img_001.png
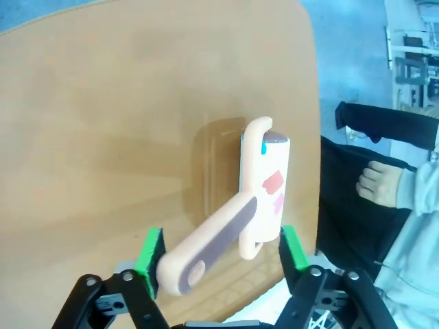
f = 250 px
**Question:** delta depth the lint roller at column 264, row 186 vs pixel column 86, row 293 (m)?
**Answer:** 0.125m

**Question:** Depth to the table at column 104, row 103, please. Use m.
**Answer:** 0.161m

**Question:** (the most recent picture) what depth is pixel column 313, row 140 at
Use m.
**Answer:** 0.304m

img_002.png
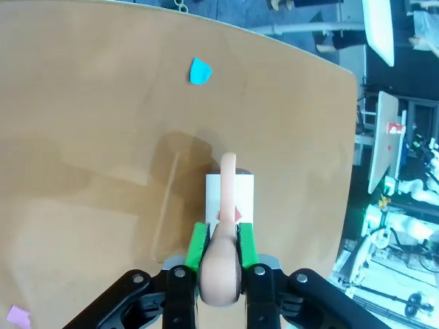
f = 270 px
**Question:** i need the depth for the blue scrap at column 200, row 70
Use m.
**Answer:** 0.227m

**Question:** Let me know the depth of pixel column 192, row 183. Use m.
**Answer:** 0.246m

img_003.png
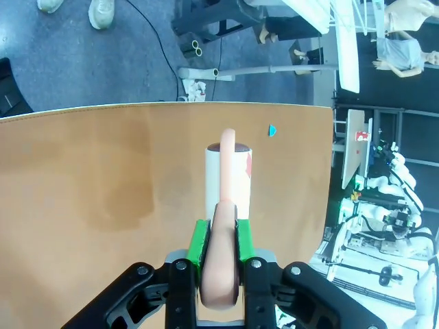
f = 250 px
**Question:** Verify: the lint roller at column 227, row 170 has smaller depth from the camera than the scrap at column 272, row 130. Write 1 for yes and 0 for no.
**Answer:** 1

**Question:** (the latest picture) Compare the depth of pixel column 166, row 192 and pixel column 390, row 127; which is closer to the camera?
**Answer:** pixel column 166, row 192

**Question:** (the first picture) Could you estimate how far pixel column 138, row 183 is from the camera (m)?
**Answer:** 0.193m

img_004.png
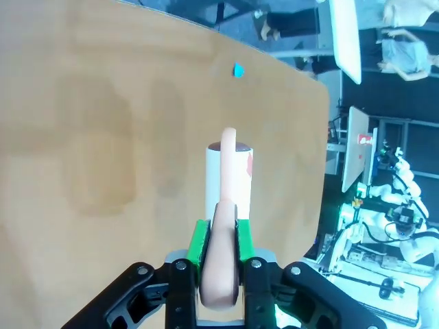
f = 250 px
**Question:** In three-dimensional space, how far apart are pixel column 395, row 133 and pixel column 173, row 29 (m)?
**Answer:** 4.524m

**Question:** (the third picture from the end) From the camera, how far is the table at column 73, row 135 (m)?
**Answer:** 0.157m

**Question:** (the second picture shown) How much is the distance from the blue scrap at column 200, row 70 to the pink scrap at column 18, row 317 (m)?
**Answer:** 0.253m

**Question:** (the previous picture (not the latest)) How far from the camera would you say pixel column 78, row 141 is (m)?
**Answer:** 0.195m

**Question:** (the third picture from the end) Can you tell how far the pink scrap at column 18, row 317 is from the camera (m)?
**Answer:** 0.132m

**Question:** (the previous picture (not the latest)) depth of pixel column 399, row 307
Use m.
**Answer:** 2.561m

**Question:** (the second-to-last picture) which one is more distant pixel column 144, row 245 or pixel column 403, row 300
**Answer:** pixel column 403, row 300

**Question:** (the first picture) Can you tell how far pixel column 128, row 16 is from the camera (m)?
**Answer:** 0.149m

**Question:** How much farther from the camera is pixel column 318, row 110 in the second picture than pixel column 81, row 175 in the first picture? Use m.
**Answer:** 0.274m

